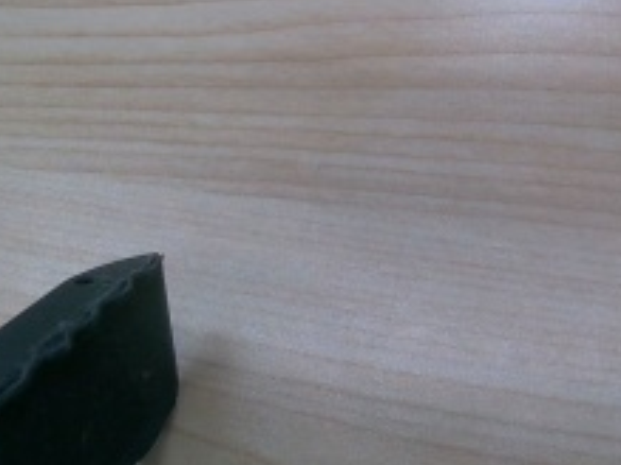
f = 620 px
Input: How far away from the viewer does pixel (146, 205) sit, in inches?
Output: ~4.7 in
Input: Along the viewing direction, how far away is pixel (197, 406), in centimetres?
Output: ~10.1 cm
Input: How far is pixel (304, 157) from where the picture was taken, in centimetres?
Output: ~11.9 cm
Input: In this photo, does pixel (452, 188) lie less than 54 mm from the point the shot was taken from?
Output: no
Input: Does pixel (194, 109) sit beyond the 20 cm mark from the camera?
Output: no
